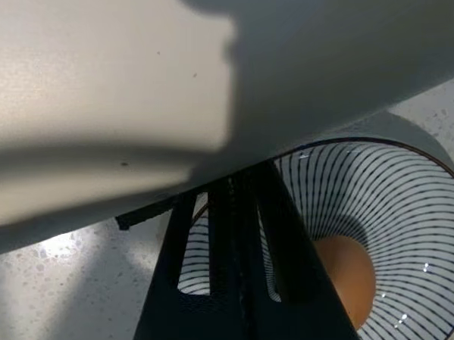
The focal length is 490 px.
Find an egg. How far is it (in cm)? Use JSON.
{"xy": [349, 276], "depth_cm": 24.2}
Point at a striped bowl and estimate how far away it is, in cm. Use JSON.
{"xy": [421, 219], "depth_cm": 26.9}
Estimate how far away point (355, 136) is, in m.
0.23
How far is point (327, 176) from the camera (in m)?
0.25
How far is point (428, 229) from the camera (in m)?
0.27
